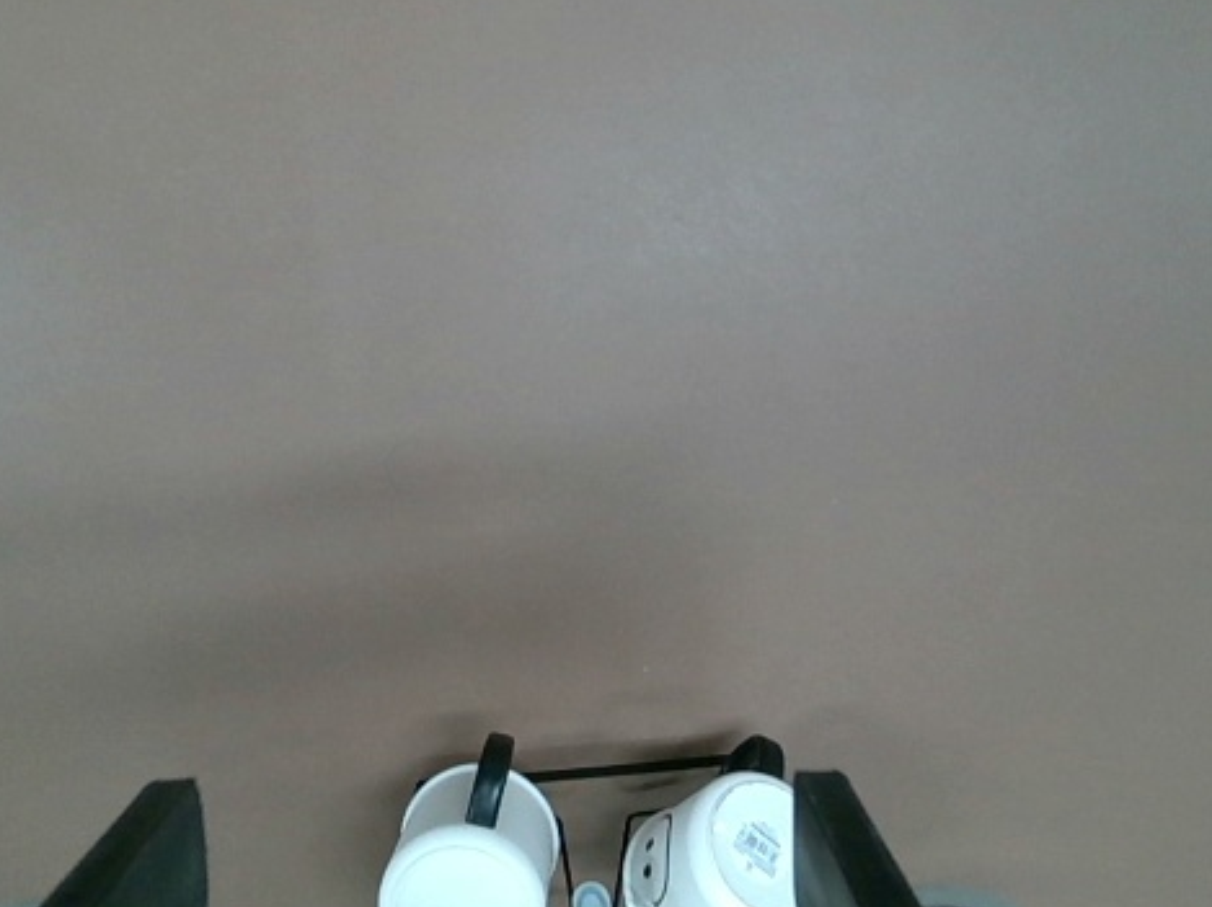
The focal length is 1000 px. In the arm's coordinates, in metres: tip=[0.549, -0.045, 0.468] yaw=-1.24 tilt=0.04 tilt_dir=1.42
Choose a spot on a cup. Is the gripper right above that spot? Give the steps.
Cup: pixel (466, 882)
Spot straight below the gripper: (566, 448)
Error right in the image ≈ -0.052 m
Error up in the image ≈ -0.207 m
Image right, in the arm's axes = (cos(yaw), sin(yaw)) = (cos(-1.24), sin(-1.24)) = (0.325, -0.946)
Image up, in the arm's axes = (-sin(yaw), cos(yaw)) = (0.946, 0.325)
Move = error right × image right + error up × image up = -0.052 × (0.325, -0.946) + (-0.207) × (0.946, 0.325) = (-0.213, -0.018) m
Target = tip + move = (0.549, -0.045) + (-0.213, -0.018) = (0.336, -0.063) m
Length of the move = √((-0.213)² + (-0.018)²) = 0.214 m
Lined up (within 0.02 m)? 0.214 ≥ 0.02, so no
